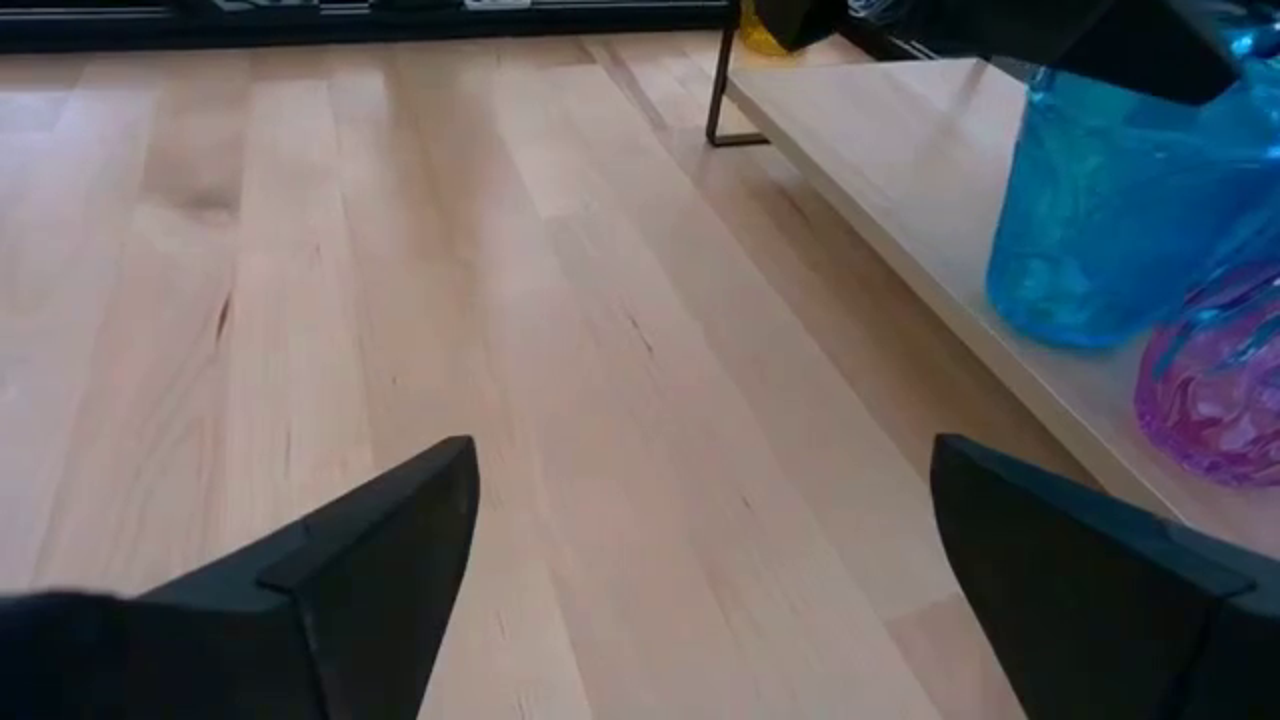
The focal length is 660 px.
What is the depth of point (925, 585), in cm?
21.3
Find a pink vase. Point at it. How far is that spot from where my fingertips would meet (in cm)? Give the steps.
Where the fingertips would meet: pixel (703, 472), depth ≈ 10.9 cm
Pink vase: pixel (1207, 399), depth ≈ 18.5 cm
Forward = object depth - fingertip depth = 18.5 - 10.9 = 7.6 cm
Right of the fingertips ≈ 15.2 cm
Down from the fingertips ≈ -0.8 cm
Total distance = √(forward² + right² + down²) = √(7.6² + 15.2² + (-0.8)²) = 17.0 cm
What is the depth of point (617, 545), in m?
0.212
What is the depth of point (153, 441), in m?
0.223
